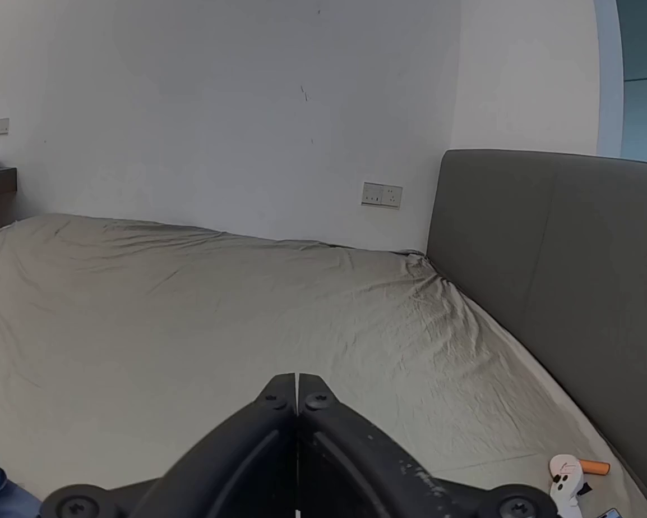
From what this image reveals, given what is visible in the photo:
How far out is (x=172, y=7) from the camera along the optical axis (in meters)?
1.019

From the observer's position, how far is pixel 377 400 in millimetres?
527

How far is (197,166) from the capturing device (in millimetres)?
1270

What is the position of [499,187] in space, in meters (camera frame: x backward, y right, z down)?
(-0.854, 0.533, -0.208)

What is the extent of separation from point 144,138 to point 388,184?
1.112 m

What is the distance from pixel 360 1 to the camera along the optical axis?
108.1 centimetres

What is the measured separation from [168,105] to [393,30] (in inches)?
41.26

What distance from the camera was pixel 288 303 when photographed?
32.90 inches

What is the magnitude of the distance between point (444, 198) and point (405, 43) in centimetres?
70.3

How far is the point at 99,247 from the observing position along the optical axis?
3.158 feet

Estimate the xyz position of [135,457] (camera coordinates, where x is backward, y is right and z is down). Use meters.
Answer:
(-0.323, -0.244, 0.271)

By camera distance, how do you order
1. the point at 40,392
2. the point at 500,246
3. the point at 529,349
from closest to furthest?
the point at 40,392, the point at 529,349, the point at 500,246

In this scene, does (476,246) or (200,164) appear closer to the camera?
(476,246)

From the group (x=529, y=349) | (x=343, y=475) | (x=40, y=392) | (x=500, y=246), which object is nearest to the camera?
(x=343, y=475)

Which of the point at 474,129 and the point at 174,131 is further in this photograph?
the point at 174,131

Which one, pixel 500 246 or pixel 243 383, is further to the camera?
pixel 500 246

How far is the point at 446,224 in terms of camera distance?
1.222 m

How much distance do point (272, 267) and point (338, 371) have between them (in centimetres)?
54.0

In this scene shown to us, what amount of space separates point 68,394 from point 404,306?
0.839 meters

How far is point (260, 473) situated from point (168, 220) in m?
1.460

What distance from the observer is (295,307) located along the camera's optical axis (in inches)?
32.30

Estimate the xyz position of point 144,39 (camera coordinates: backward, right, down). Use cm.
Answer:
(-105.7, -80.2, -99.3)

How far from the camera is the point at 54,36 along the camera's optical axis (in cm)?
96.7
